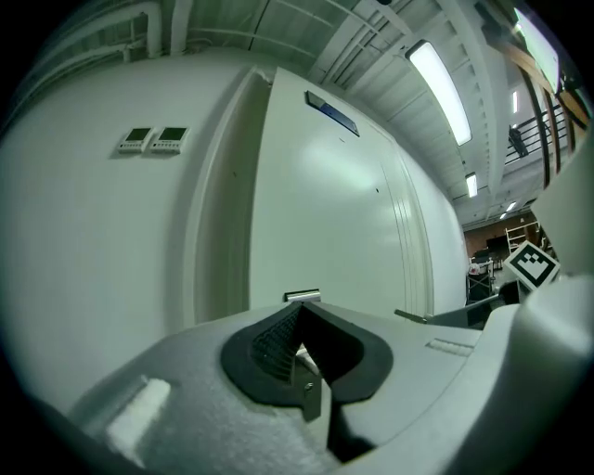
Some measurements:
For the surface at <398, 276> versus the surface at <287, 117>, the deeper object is the surface at <398, 276>.
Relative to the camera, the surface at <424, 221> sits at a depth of 75.5 cm.
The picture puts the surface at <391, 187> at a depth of 55.2 cm.
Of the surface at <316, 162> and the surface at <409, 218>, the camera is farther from the surface at <409, 218>.
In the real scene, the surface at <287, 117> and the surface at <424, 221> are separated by 100.5 cm, point to point.
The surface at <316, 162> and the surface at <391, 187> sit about 43.9 cm from each other.
